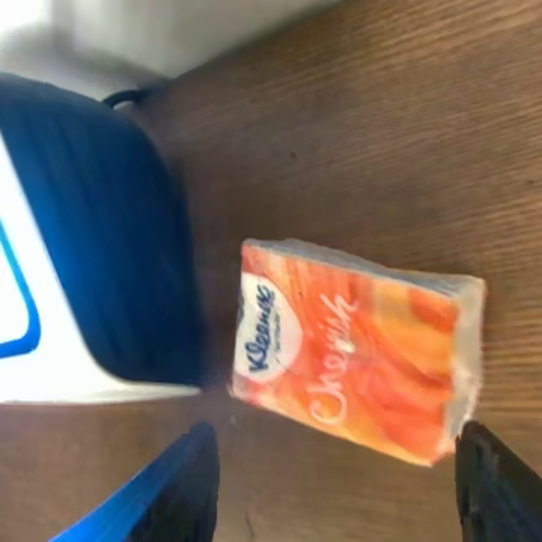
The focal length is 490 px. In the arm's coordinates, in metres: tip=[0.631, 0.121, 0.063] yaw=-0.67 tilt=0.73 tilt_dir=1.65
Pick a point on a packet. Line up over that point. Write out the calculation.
Packet: at (359, 345)
Where the gripper would land: (398, 417)
Offset right in the picture ≈ -0.010 m
Offset up in the picture ≈ 0.018 m
Picture right, in the arm's axes = (cos(yaw), sin(yaw)) = (cos(-0.67), sin(-0.67)) = (0.784, -0.621)
Picture up, in the arm's axes = (-sin(yaw), cos(yaw)) = (0.621, 0.784)
Move = offset right · picture right + offset up · picture up = -0.010 · (0.784, -0.621) + 0.018 · (0.621, 0.784) = (0.003, 0.020) m
New position = tip + move = (0.631, 0.121) + (0.003, 0.020) = (0.634, 0.141) m
Length of the move = √(0.003² + 0.020²) = 0.02022 m
Lined up to begin with (within 0.02 m)? 0.02022 ≥ 0.02, so no
